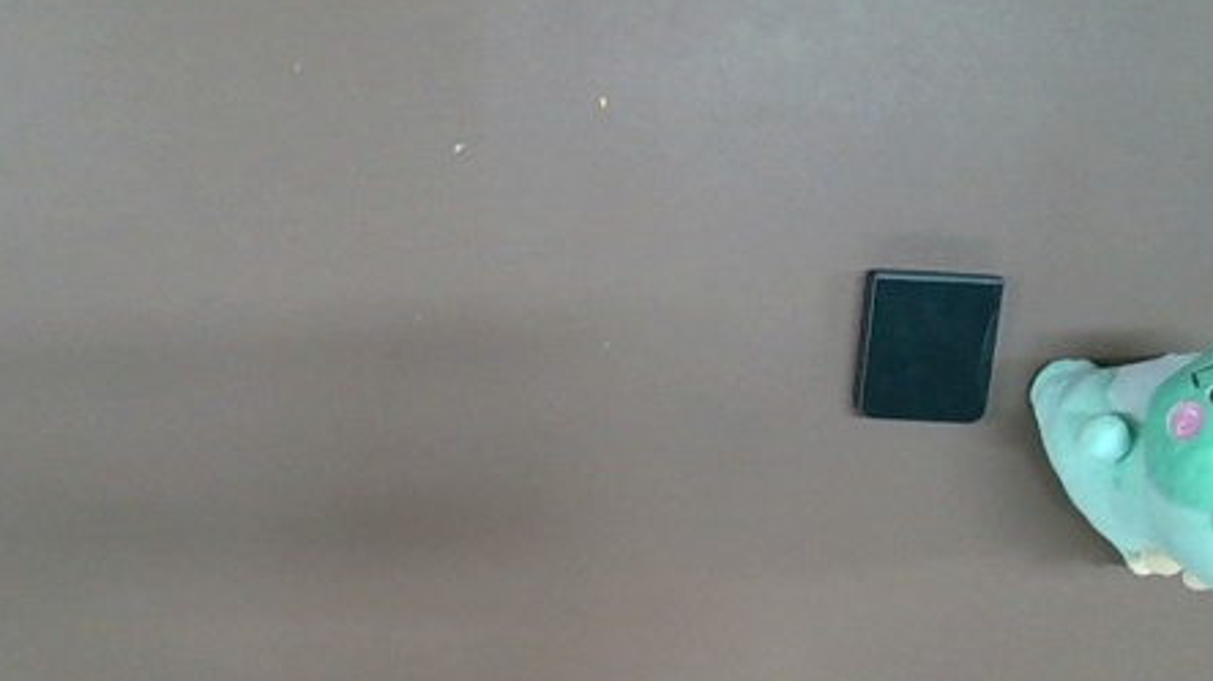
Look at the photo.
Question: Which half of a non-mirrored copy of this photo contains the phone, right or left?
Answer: right

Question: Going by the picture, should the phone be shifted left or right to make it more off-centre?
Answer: right

